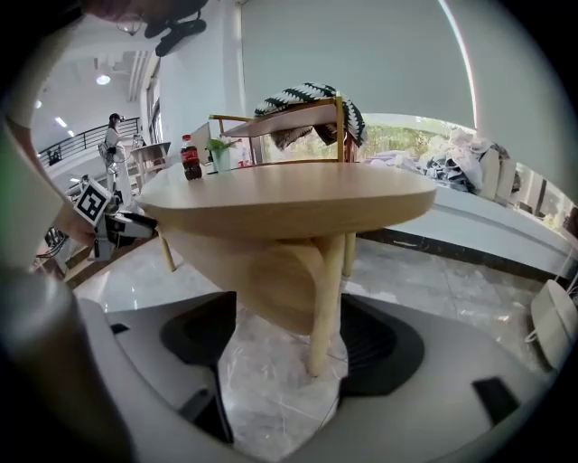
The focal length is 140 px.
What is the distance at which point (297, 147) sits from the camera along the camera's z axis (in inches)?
52.20

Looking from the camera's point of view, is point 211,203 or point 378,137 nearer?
point 211,203

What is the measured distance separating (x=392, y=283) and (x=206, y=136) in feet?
6.265

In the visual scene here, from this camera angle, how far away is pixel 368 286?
0.509 m

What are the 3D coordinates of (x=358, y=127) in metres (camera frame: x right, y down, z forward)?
(0.281, -0.396, 0.420)

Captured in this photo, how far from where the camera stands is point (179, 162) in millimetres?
1645

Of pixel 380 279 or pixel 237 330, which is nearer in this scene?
pixel 237 330

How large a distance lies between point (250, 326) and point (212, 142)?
731mm

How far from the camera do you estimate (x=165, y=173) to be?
1.300 metres

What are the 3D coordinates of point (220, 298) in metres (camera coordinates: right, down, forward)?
(-0.038, 0.039, 0.070)

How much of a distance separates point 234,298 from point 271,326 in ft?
1.401

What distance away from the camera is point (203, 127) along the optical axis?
1.140 m

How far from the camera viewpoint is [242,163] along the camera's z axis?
113.7 centimetres

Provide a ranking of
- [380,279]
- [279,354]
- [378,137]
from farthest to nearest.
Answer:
[378,137], [380,279], [279,354]

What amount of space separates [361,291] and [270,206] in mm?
599

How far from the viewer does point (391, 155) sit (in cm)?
66.4

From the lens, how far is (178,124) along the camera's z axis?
1425 millimetres

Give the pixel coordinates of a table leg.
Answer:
(324, 290)
